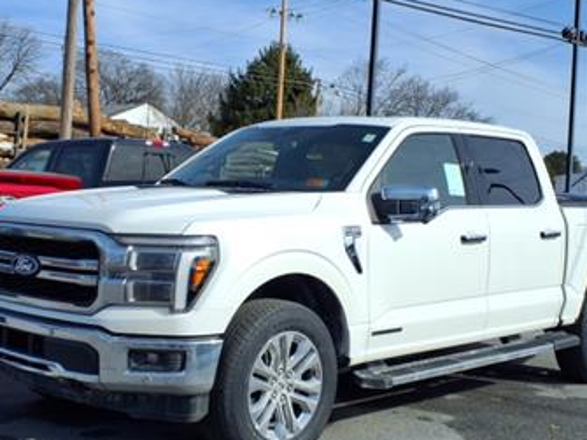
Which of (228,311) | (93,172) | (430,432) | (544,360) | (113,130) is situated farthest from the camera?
(113,130)

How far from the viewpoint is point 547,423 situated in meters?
6.18

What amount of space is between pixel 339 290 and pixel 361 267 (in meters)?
0.23

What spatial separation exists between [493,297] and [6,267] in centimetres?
317

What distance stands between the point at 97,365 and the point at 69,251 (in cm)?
64

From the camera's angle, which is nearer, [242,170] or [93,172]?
[242,170]

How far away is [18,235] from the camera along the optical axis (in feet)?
16.7

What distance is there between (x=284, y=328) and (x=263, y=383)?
298 millimetres

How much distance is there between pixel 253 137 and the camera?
20.8ft

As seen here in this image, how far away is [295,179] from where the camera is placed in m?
5.68

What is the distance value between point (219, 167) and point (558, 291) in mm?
2727

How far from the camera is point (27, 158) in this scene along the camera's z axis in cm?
1216

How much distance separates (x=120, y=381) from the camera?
14.6 feet

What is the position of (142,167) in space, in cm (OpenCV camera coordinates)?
(-187, -65, 1145)

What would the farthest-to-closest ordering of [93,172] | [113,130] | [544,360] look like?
[113,130]
[93,172]
[544,360]

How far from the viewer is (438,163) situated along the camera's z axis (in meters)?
6.10

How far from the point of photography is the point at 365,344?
536cm

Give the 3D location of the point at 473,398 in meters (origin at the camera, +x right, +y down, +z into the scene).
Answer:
(1.31, 1.30, 6.82)

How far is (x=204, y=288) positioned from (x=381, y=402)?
2.44 m

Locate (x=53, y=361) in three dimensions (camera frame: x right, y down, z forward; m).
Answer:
(-1.22, 0.72, 4.69)

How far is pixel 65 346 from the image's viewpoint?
4628 millimetres

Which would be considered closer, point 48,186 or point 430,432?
point 430,432

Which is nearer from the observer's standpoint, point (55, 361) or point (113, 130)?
point (55, 361)
